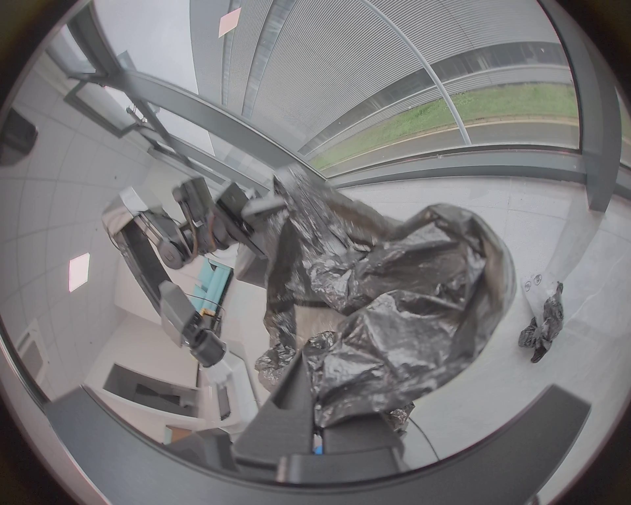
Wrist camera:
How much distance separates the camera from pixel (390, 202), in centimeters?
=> 71.2 centimeters.
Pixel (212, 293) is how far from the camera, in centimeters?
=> 326.9 centimeters.
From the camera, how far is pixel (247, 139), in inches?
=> 38.2 inches.
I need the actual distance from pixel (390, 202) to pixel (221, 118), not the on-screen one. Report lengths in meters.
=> 1.141 meters.
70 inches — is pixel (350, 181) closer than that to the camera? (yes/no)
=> Yes.
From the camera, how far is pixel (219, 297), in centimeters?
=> 333.0 centimeters.
